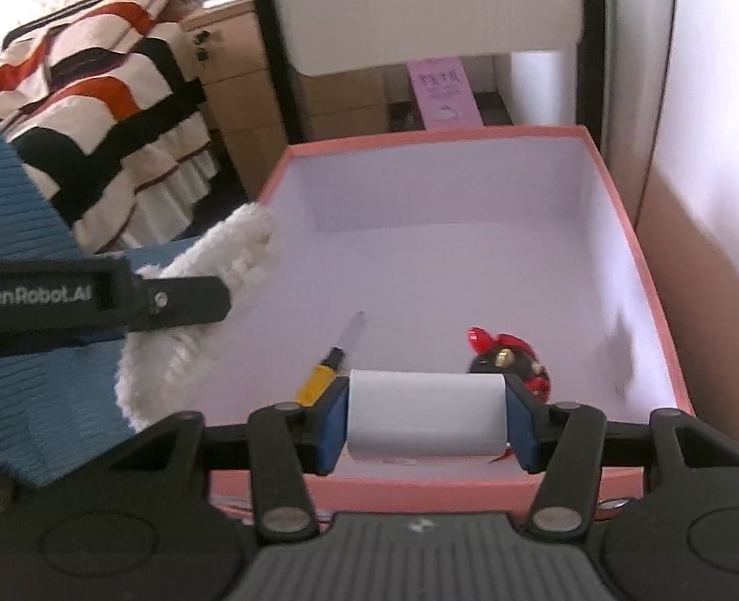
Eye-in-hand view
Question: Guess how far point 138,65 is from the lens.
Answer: I'd estimate 82.6 cm.

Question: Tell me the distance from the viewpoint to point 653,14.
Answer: About 27.1 cm from the camera.

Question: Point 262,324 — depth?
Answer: 39.6 cm, roughly.

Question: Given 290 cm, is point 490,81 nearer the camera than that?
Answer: Yes

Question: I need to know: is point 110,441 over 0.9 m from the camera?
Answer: No

